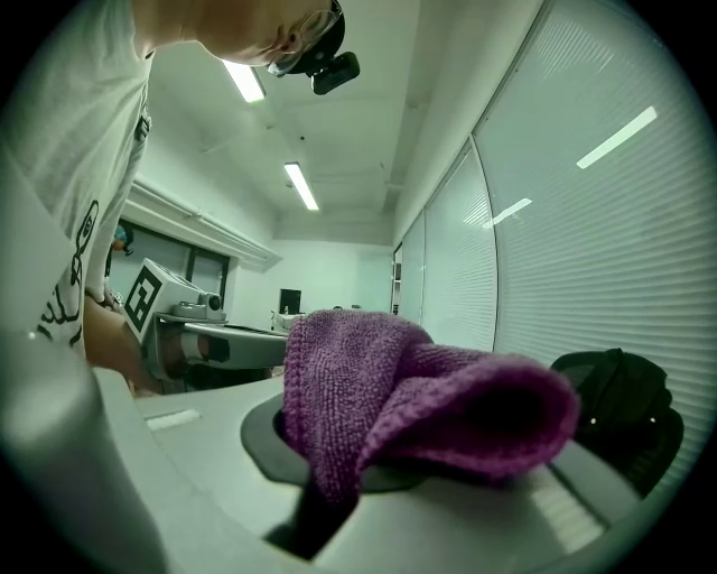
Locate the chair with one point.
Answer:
(622,414)

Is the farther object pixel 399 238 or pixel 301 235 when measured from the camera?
pixel 301 235

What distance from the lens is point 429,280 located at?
172.1 centimetres

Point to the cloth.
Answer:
(391, 392)

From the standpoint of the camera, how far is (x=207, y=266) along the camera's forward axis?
2.712m

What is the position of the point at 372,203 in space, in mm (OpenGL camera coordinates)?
(428, 1849, -3808)

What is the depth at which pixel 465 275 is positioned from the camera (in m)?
1.052

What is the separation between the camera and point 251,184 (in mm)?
2988

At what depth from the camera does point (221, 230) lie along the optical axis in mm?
2176

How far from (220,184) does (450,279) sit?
363.2 centimetres

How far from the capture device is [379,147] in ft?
7.170

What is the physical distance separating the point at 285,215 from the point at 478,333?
4.794 meters

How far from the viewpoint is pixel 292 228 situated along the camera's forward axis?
421.2 cm

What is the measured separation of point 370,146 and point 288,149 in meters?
1.308

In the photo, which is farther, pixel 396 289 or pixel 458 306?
pixel 396 289

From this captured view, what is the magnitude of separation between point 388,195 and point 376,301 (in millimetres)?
2438

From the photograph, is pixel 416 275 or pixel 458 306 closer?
pixel 458 306

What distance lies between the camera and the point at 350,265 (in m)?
4.047

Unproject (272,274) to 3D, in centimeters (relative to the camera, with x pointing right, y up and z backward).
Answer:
(-208.4, 17.2, -405.2)
